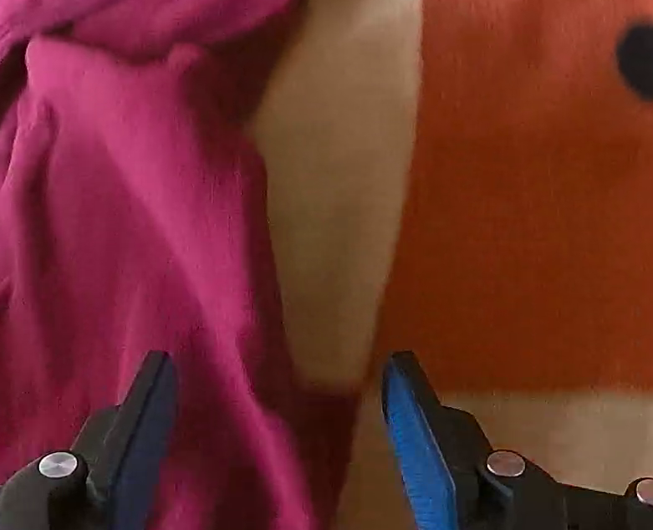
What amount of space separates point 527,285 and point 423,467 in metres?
0.072

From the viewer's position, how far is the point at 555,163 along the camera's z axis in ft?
0.484

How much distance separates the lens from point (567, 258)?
13.8cm

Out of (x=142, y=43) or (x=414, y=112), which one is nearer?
(x=414, y=112)

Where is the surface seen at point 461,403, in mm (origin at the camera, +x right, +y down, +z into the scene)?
(38, 39, 137)

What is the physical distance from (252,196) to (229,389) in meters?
0.059

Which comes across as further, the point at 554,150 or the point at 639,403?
the point at 554,150

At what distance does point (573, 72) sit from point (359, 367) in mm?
121

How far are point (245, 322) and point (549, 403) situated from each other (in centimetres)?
8.8

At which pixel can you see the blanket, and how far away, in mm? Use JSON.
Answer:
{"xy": [643, 226], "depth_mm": 131}

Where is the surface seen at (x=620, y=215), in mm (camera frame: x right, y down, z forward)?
(88, -13, 135)

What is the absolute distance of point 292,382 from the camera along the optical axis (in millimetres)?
144

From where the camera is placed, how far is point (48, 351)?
0.613ft

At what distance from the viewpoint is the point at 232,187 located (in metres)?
0.154

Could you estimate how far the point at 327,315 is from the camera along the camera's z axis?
159mm

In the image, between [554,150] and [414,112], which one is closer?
[554,150]

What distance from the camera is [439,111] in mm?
167

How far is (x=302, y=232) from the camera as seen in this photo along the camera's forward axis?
0.561 ft
